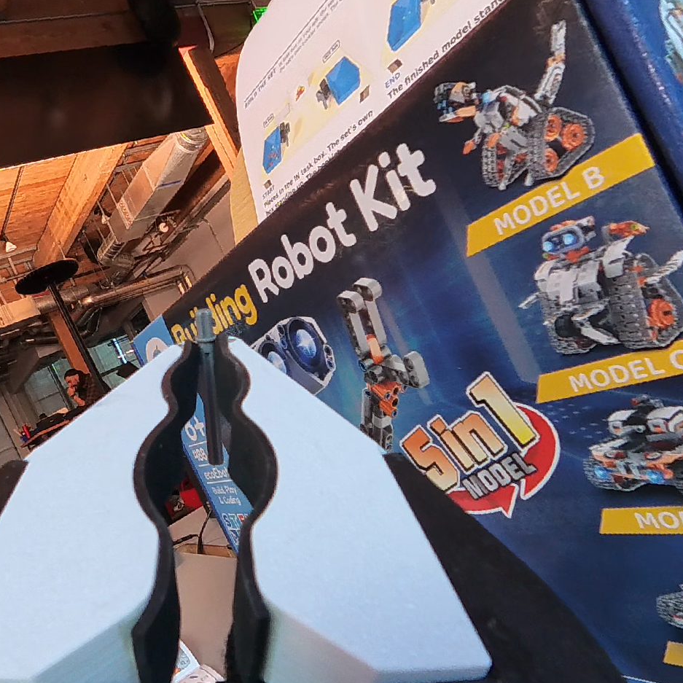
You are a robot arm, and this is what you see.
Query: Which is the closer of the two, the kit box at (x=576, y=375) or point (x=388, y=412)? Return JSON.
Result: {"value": "kit box at (x=576, y=375)"}
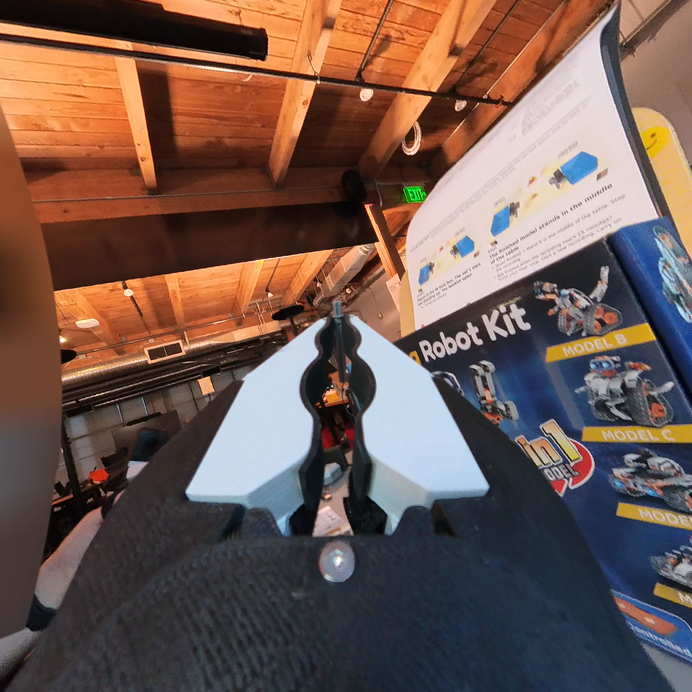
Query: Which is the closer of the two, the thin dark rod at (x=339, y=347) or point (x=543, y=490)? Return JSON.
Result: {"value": "point (x=543, y=490)"}
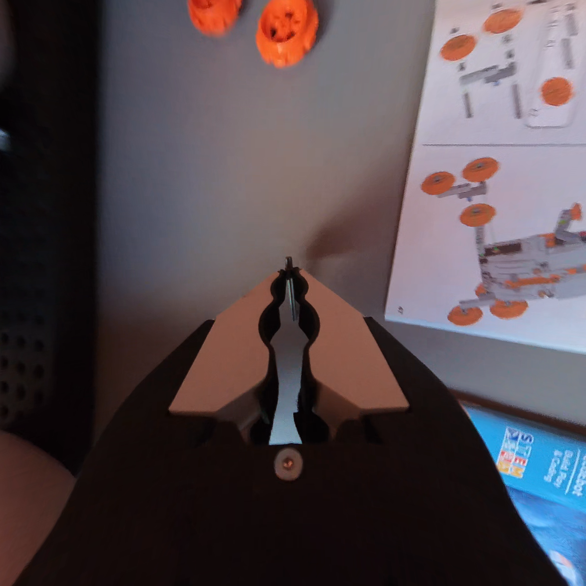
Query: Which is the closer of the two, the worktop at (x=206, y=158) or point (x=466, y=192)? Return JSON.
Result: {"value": "point (x=466, y=192)"}
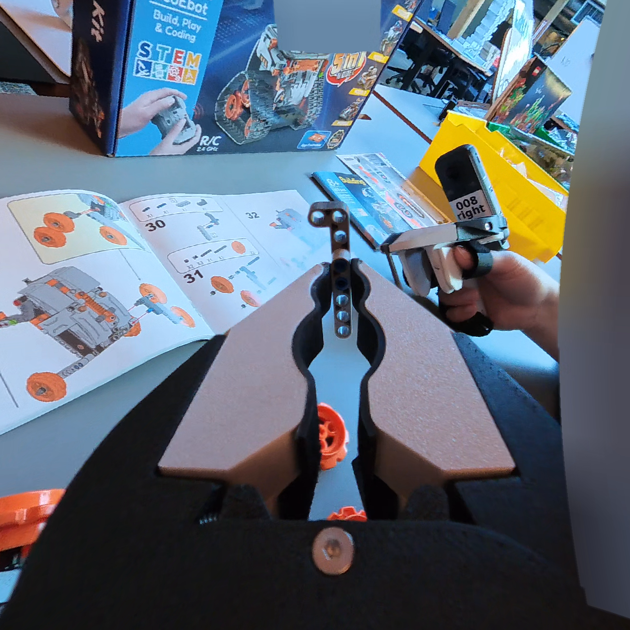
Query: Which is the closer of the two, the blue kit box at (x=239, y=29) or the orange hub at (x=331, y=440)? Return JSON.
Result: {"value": "orange hub"}
